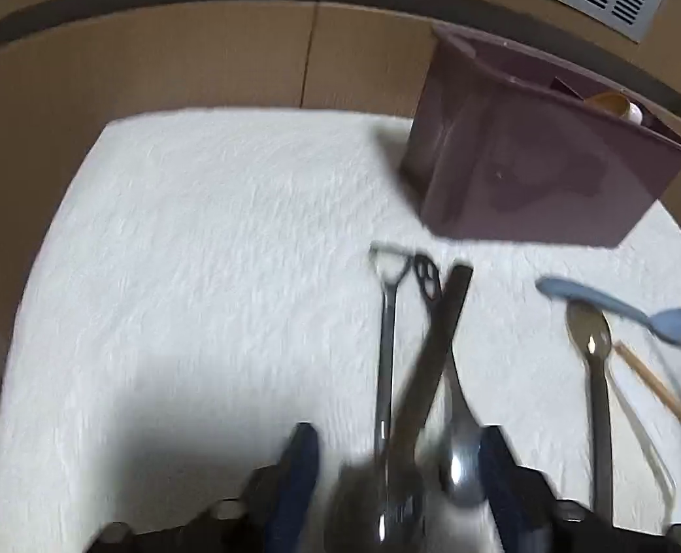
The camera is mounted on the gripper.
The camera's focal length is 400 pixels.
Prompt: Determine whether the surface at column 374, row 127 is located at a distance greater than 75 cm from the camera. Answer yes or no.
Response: no

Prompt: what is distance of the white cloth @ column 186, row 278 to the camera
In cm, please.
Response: roughly 18.7 cm

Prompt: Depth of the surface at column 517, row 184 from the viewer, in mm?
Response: roughly 201 mm

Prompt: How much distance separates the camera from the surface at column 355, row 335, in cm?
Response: roughly 17.9 cm

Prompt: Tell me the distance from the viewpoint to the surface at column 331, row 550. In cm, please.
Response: roughly 11.7 cm

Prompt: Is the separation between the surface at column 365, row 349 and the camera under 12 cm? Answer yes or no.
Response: no

